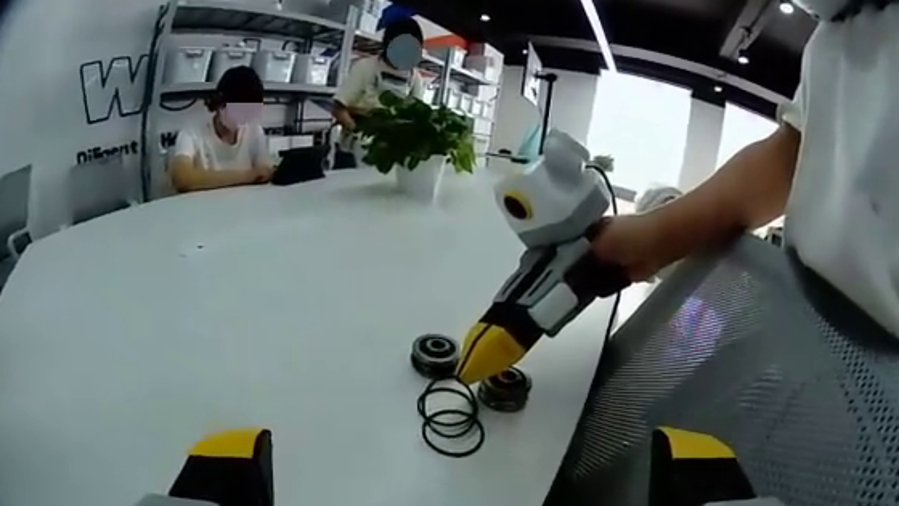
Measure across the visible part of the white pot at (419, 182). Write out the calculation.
Actual size ≈ 13.9 cm
Edge pixels: (395, 167), (440, 181)
Size in the image = √((440 - 395)² + (181 - 167)²) = 47 px
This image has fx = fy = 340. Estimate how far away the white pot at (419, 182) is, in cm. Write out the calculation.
Distance from the camera = focal length × actual size / size in the image = 340 × 13.9 / 47 = 100.6 cm
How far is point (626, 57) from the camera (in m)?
4.255
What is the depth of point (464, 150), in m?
0.910
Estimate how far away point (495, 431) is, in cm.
23.3
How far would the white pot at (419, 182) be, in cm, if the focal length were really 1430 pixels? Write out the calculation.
Distance from the camera = focal length × actual size / size in the image = 1430 × 13.9 / 47 = 422.9 cm
